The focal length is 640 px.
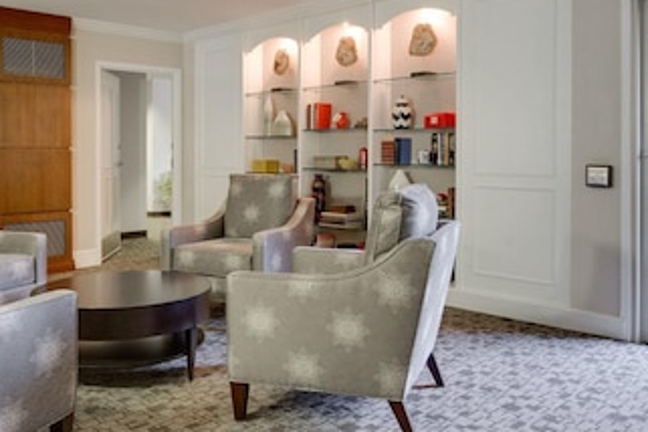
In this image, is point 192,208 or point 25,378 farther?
point 192,208

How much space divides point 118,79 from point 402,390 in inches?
265

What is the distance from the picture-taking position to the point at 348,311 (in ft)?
8.65

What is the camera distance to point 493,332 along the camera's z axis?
176 inches

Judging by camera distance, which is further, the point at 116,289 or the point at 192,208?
the point at 192,208

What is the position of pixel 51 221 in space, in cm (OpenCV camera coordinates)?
(-285, 5, 649)

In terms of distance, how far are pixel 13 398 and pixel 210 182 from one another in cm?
517

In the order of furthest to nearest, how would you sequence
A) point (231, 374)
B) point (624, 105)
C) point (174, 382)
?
point (624, 105) → point (174, 382) → point (231, 374)

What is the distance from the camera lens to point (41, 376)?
88.4 inches

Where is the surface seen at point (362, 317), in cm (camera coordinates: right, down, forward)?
(15, 41, 262)

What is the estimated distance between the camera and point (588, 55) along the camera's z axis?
4.33 metres

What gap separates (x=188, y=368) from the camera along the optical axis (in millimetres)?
3452

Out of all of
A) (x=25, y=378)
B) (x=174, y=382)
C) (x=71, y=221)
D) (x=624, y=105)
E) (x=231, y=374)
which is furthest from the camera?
(x=71, y=221)

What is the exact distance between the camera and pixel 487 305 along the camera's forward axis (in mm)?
4991

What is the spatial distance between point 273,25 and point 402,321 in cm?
454

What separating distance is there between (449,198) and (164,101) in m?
6.22

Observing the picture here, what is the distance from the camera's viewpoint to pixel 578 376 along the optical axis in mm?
3631

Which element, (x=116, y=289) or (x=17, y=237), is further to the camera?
(x=17, y=237)

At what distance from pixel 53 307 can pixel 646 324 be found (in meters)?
3.67

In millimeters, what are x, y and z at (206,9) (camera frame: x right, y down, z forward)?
(-1168, -2060, 6136)

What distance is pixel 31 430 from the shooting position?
2228mm

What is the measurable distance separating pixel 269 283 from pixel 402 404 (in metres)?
0.74

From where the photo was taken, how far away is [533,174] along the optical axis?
4.67 metres
